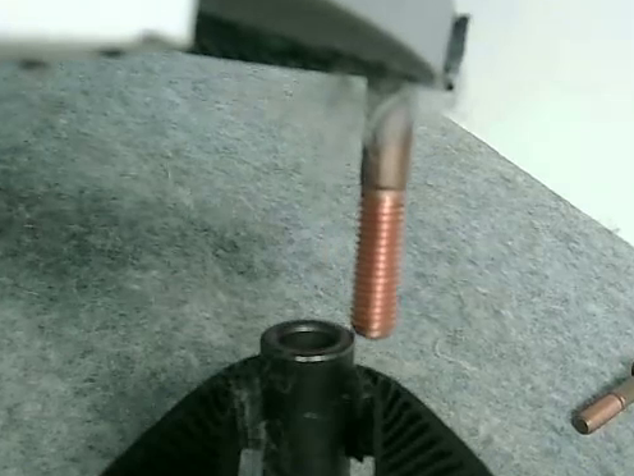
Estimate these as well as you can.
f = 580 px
Operator: Find the distance between the copper bolt at (389, 143) and the camera. Answer in a sentence.
Robot: Relative to the camera, the copper bolt at (389, 143) sits at a depth of 10.6 centimetres.
Operator: Could you tell me how long the copper bolt at (389, 143) is in the real world? Answer in a sentence.
Robot: At full length, the copper bolt at (389, 143) measures close to 4.7 centimetres.
